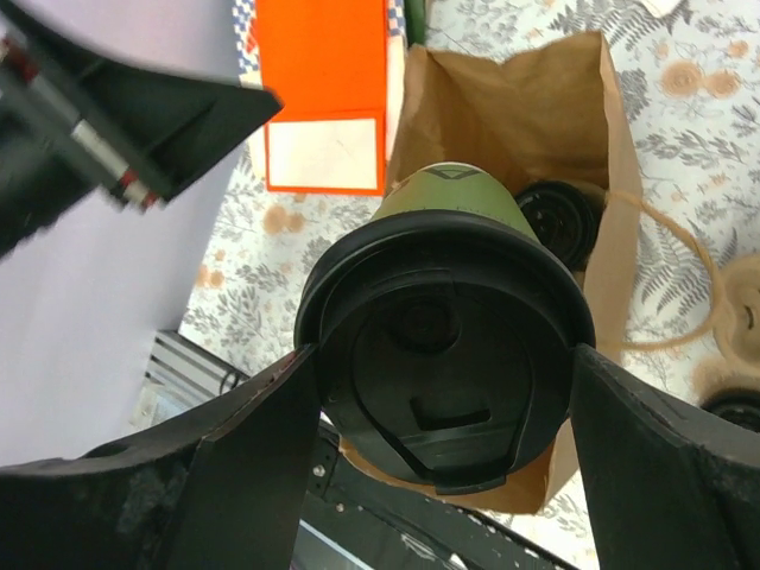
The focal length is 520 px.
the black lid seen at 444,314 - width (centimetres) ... 8
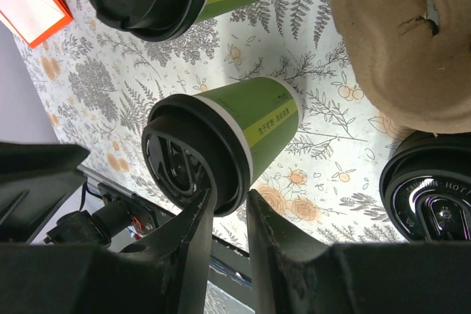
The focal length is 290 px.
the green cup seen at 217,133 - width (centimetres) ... 8
